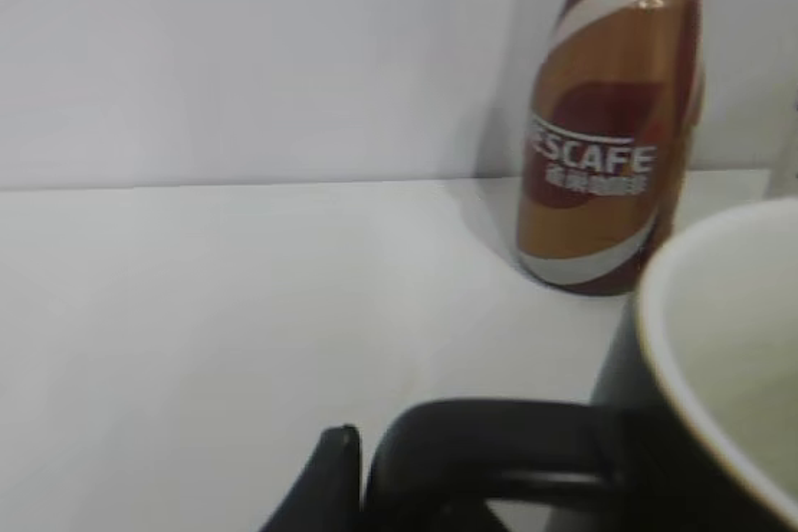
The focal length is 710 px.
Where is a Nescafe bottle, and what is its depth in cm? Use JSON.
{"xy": [610, 128], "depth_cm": 22.7}
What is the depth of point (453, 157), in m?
0.339
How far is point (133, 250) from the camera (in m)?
0.299
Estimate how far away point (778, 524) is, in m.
0.064
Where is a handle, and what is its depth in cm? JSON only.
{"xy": [495, 459], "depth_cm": 8.0}
